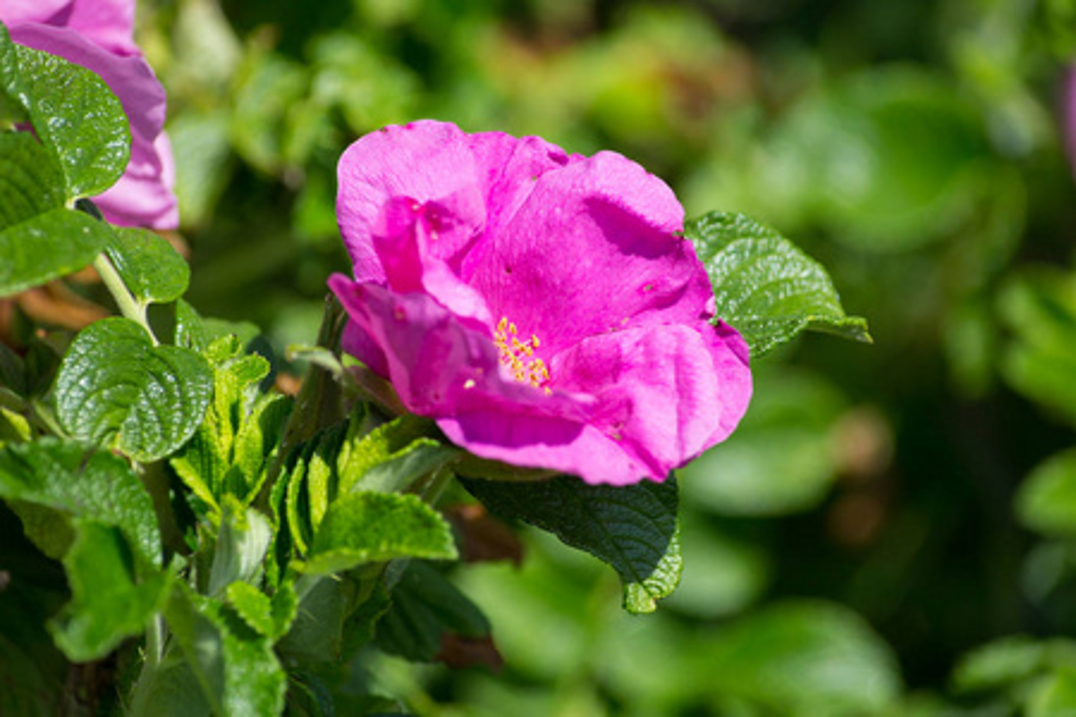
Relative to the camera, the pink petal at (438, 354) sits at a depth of 30.2 centimetres.
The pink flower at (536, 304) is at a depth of 33.9 centimetres.
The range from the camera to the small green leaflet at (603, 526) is 32.7 centimetres.
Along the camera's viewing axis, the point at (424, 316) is 30.0 centimetres out.
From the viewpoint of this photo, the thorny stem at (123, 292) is 32.9 centimetres away.
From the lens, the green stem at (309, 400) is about 33.3 centimetres away.
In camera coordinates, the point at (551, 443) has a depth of 30.5 centimetres.
